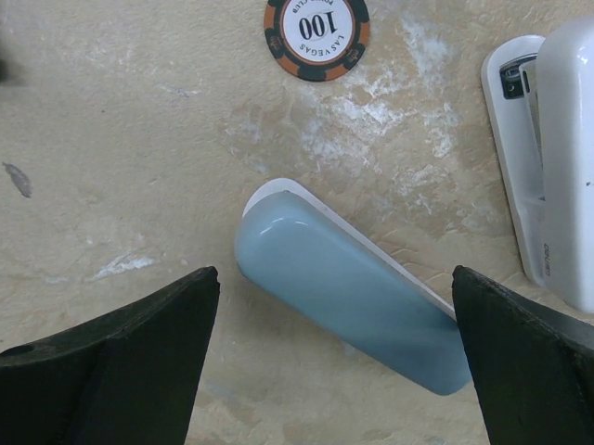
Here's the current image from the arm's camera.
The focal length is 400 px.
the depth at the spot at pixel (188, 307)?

approximately 121 mm

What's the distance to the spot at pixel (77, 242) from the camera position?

approximately 171 mm

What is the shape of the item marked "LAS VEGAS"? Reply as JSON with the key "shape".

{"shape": "round"}

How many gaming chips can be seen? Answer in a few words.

Just one chip.

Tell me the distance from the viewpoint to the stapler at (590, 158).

approximately 114 mm

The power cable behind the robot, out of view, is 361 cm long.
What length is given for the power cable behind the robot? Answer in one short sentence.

The power cable is 361 cm long.

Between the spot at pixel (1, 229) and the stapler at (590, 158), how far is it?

approximately 214 mm

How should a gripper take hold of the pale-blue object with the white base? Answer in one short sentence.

Close the fingers gently across its narrow sides, near the middle of its length.

